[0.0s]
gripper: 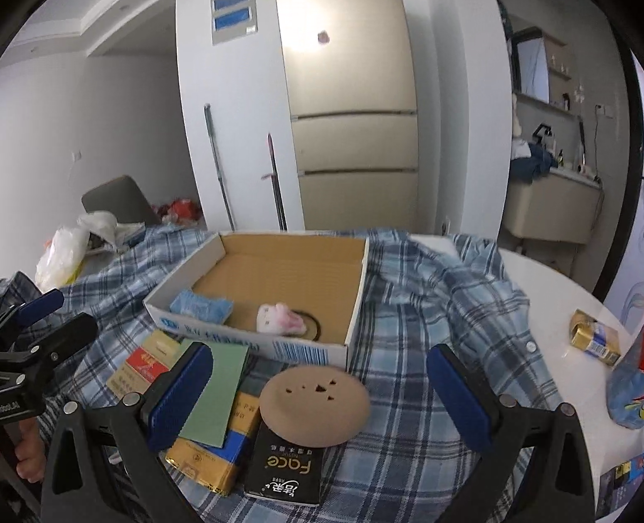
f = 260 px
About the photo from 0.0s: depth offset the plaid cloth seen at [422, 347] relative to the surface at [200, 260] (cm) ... -12.7
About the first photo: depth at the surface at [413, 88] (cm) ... 79.3
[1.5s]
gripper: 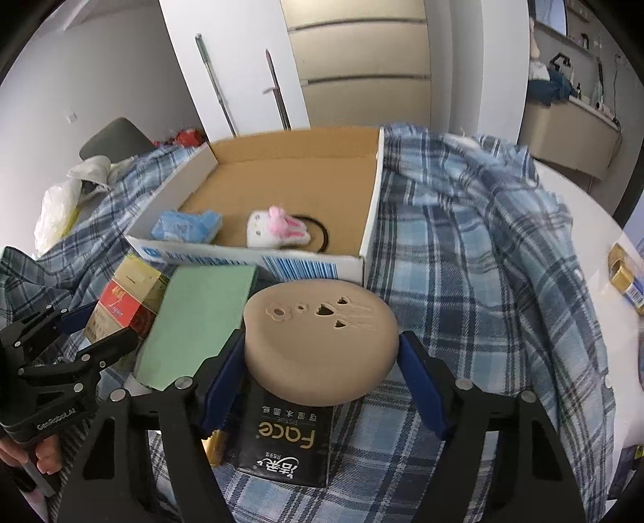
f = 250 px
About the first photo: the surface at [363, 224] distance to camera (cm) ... 114.3
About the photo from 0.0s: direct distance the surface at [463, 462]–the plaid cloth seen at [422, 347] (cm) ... 12.1
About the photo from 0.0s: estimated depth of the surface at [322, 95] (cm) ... 87.4
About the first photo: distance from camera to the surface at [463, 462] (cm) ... 11.8
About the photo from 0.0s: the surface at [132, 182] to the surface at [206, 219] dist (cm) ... 99.3
